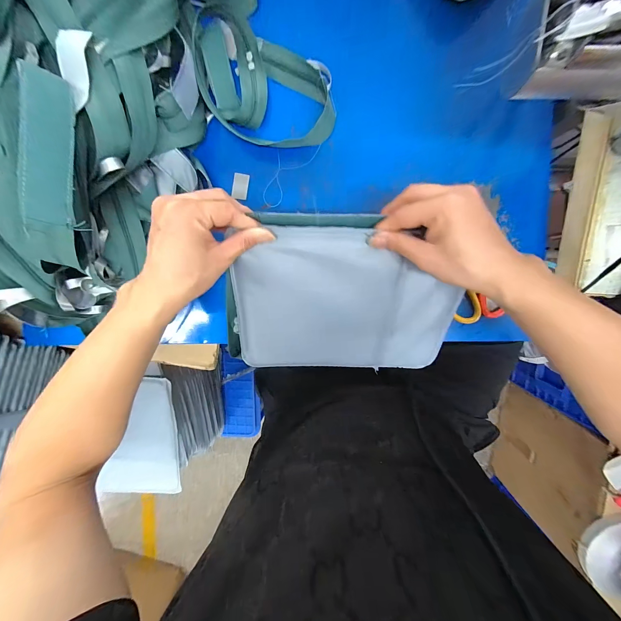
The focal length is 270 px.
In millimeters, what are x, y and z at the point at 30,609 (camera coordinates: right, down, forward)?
(-190, 202, 180)

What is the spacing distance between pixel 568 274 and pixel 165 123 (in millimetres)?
591

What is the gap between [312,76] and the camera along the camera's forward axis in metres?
0.390

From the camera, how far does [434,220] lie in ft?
0.809

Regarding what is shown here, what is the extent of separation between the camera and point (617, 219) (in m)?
0.327

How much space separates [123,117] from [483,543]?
0.553 meters

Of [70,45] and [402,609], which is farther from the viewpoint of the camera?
[70,45]

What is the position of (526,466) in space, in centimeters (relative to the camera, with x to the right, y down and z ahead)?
(75.1, 54.5, 92.5)

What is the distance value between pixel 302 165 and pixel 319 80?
0.113 metres

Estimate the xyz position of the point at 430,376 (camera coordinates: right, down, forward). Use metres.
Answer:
(0.221, 0.122, 0.489)

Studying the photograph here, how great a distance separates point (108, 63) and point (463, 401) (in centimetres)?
72.5

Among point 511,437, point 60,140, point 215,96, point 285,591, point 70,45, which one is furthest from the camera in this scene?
point 511,437

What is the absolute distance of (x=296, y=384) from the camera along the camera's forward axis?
45.9 cm

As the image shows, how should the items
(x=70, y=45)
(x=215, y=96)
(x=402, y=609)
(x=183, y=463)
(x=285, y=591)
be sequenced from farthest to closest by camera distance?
1. (x=183, y=463)
2. (x=215, y=96)
3. (x=70, y=45)
4. (x=285, y=591)
5. (x=402, y=609)

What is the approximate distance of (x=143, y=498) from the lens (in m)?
1.237

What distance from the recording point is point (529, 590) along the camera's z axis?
0.569ft

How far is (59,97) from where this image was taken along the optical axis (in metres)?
0.269

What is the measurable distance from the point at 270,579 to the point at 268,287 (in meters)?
0.275

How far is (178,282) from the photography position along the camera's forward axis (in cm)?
24.1

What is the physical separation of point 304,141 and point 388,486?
0.450 meters

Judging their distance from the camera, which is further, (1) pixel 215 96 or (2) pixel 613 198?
(1) pixel 215 96

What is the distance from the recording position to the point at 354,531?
0.194 meters

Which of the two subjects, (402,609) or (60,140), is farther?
(60,140)
